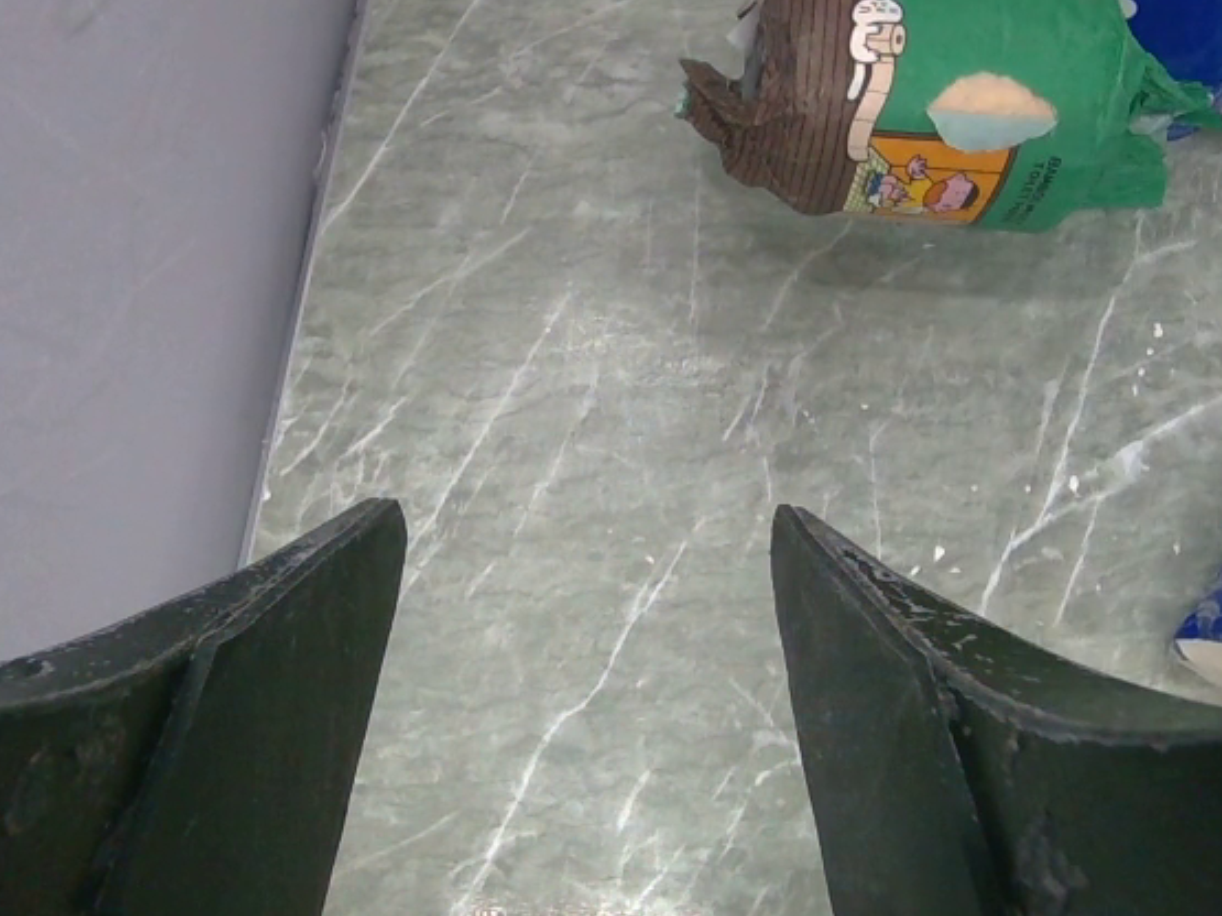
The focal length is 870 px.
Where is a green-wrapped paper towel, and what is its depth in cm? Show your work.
Location: (952, 82)
Opposite edges: (684, 74), (1206, 92)
Apparent size = √((1206 − 684)² + (92 − 74)²) = 522 px
Actual size ≈ 20.9 cm
Depth = focal length × actual size ÷ apparent size = 870 × 20.9 ÷ 522 = 34.8 cm
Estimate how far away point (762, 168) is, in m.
0.362
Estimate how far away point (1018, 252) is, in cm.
40.2
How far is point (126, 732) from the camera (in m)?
0.068
